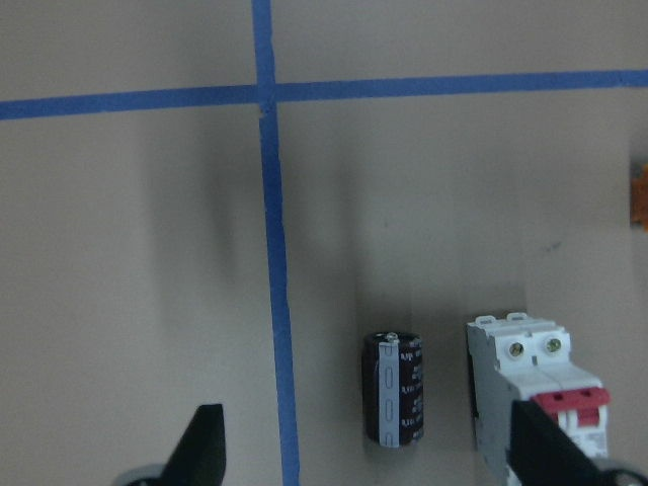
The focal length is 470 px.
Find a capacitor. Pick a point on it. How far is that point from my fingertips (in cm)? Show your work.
Where the fingertips would meet: pixel (363, 412), depth ≈ 16.0 cm
Capacitor: pixel (392, 354), depth ≈ 23.1 cm
Ahead = object depth - fingertip depth = 23.1 - 16.0 = 7.1 cm
Right of the fingertips ≈ 2.0 cm
Down from the fingertips ≈ -0.3 cm
Straight-line distance = sqrt(ahead^2 + right^2 + down^2) = sqrt(7.1^2 + 2.0^2 + (-0.3)^2) = 7.4 cm
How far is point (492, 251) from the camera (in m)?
0.262
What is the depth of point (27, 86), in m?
0.250
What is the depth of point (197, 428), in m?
0.129
